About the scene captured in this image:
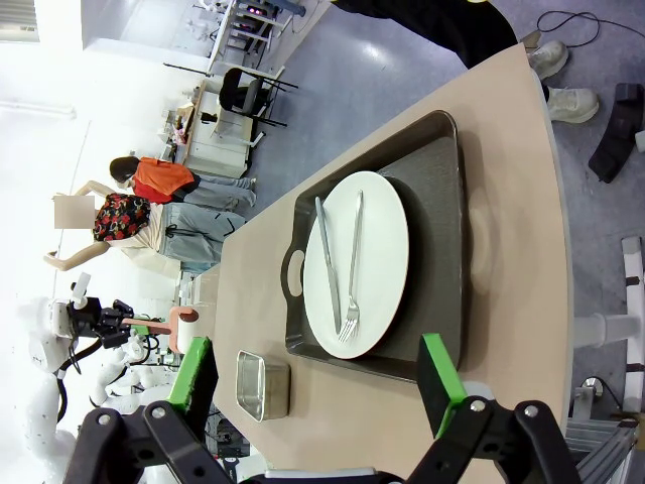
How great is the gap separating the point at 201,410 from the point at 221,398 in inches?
43.36

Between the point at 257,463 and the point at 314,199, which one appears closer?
the point at 314,199

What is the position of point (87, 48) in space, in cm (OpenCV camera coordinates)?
(-282.1, -237.3, 323.8)

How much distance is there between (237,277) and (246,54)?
4.861m

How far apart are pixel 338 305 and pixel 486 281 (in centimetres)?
24.4

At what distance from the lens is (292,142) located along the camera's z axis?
10.744 feet

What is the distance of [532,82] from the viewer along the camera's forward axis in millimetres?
299

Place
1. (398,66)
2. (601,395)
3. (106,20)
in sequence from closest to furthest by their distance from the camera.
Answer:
(601,395), (398,66), (106,20)

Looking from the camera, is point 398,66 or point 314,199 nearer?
point 314,199

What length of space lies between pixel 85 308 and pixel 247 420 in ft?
1.572

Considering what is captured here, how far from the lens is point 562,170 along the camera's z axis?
3.355ft

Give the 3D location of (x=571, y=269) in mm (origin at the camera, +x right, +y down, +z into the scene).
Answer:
(206, 18, 255)

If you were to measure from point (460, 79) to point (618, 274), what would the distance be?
85.9 cm

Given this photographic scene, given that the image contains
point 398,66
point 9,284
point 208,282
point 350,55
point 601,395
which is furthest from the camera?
point 9,284

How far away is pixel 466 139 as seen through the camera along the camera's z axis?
37.4cm

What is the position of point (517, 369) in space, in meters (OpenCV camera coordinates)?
(0.170, 0.107, 0.278)

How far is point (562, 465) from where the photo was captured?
2.65 inches

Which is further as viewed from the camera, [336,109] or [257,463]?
[336,109]

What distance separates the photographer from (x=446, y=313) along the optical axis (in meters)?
0.362

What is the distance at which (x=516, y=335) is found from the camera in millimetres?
287

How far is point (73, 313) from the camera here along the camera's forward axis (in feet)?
2.044

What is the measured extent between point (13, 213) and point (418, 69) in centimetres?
452.9

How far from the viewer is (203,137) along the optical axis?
4.062 m
